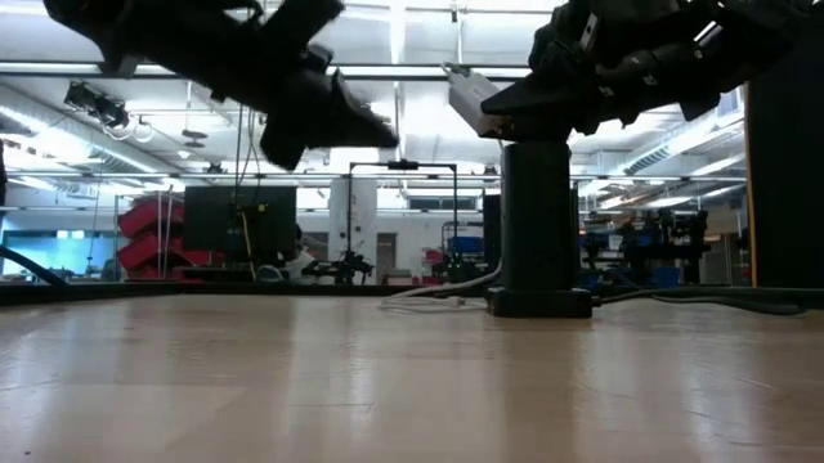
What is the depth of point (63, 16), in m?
0.299
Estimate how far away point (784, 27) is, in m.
0.350
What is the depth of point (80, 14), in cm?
30.1
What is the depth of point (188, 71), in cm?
30.4
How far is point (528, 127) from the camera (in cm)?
38.0
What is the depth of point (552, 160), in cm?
44.7
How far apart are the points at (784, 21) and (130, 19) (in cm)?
50.4
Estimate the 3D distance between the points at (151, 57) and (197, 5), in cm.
5.0
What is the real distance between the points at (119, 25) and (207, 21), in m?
0.055
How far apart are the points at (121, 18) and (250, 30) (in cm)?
8.1
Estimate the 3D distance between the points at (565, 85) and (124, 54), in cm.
32.5
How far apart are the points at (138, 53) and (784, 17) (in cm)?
51.3
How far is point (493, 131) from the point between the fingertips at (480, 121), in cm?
1.5
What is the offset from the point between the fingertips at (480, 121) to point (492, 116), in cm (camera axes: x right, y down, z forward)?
0.8, -0.1, -1.4
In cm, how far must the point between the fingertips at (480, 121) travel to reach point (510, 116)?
2.7
